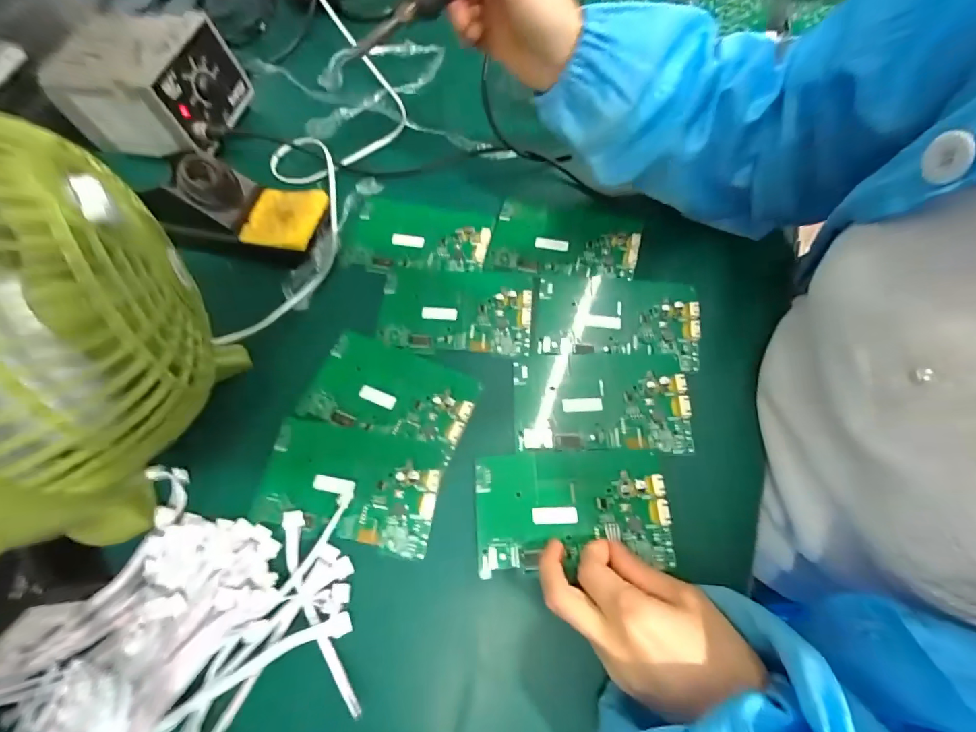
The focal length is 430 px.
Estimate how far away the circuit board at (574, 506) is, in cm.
30.3
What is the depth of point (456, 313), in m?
0.370
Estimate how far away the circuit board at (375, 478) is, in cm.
31.8
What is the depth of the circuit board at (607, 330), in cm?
36.4
